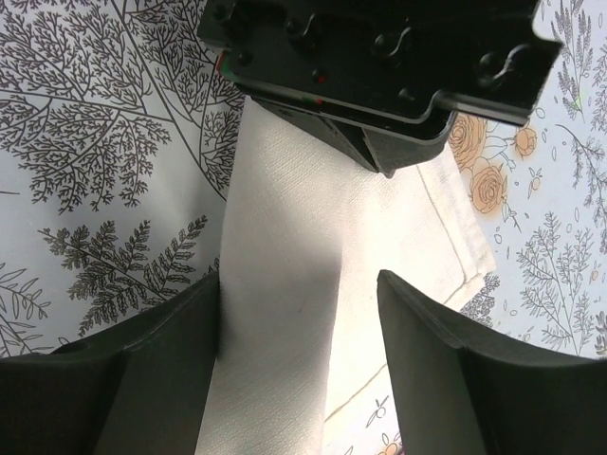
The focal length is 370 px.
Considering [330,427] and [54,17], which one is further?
[330,427]

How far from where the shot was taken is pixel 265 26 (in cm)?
8.7

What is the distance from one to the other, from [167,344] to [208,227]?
2.60 inches

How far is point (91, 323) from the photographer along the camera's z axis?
135 millimetres

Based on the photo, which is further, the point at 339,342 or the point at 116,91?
the point at 339,342

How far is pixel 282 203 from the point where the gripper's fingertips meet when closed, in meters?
0.034

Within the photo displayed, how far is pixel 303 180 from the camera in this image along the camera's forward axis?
13.6 centimetres

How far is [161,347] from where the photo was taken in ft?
0.277

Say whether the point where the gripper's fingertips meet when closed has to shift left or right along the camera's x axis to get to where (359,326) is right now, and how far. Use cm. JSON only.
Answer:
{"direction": "right", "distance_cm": 3.0}

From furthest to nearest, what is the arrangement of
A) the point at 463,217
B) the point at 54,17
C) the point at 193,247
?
the point at 463,217 → the point at 193,247 → the point at 54,17

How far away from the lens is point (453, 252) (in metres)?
0.211

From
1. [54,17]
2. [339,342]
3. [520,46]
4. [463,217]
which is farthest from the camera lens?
[463,217]

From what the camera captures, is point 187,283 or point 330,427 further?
point 330,427

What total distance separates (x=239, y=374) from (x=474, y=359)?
9.5 cm

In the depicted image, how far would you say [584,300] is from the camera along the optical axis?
0.945 ft

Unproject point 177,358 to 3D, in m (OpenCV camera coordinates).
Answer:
(-0.032, 0.033, 0.095)

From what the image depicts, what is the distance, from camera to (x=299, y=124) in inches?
4.83

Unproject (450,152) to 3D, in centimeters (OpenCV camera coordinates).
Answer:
(7.6, -4.2, 19.4)

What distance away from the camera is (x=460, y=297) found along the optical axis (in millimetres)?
221

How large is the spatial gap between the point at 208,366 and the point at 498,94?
11.3cm

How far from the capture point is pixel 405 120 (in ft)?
0.253

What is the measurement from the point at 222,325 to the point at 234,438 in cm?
4.4

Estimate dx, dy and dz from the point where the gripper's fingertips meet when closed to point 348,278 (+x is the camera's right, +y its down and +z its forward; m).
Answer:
(0.023, 0.003, 0.031)

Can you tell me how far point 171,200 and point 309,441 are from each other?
0.357 feet

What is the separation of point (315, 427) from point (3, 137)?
149 mm

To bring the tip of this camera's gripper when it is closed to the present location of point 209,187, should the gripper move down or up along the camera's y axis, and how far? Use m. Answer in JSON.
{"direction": "up", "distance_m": 0.036}

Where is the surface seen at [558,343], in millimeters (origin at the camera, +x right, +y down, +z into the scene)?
(196, 86, 283)
